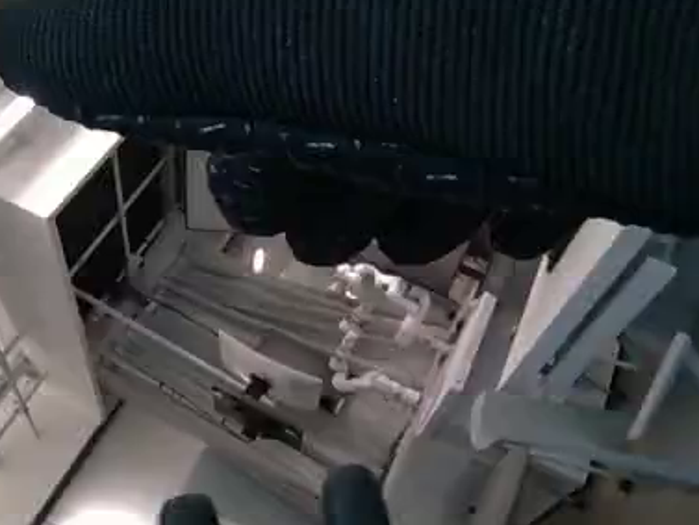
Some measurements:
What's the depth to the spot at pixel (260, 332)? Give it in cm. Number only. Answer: 498.3
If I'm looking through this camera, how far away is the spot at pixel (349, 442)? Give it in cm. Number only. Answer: 442.1
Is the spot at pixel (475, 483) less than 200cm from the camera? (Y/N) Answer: N
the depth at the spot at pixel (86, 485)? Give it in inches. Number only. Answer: 168.1
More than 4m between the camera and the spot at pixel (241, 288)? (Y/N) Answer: Y
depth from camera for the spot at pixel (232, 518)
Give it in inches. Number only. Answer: 167.8
